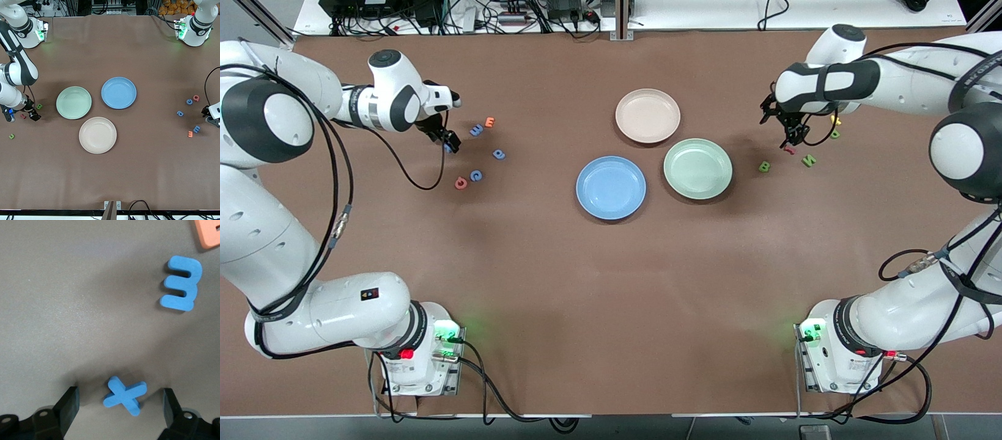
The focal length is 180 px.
Lining up the fingers on the orange letter at (x=213, y=231) means moving them 0.07 meters to the right and 0.13 meters up.
